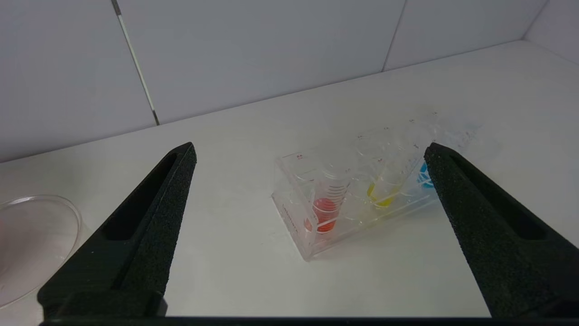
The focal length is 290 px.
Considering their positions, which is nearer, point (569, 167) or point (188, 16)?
point (188, 16)

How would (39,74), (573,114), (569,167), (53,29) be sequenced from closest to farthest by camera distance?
(53,29) → (39,74) → (569,167) → (573,114)

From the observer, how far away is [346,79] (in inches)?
20.33

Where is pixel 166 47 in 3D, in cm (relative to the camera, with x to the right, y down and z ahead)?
(-14.3, -13.4, 34.5)

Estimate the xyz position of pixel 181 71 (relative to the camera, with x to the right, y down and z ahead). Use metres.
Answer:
(-0.135, -0.114, 0.374)

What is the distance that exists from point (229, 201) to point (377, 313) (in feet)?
0.630

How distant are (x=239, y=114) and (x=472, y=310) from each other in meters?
0.365

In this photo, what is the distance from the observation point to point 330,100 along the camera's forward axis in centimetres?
47.3

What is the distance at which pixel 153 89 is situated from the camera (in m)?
0.375

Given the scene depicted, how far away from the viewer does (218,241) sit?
30.8 centimetres

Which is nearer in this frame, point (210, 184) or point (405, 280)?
point (405, 280)

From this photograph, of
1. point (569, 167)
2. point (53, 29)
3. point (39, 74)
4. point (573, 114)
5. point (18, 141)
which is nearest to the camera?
point (53, 29)

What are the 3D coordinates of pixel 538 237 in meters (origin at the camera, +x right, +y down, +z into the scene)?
(0.064, 0.020, 0.074)

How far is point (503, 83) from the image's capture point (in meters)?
0.542

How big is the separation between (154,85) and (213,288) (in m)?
0.257

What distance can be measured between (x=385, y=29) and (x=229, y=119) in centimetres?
29.1

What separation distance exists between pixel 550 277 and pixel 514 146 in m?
0.466

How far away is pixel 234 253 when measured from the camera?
300mm

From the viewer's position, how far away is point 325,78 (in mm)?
492

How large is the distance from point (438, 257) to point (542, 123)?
0.342m

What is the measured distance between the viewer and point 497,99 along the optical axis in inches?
19.91

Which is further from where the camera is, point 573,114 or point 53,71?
point 573,114

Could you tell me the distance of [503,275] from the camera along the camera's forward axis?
7.4 centimetres
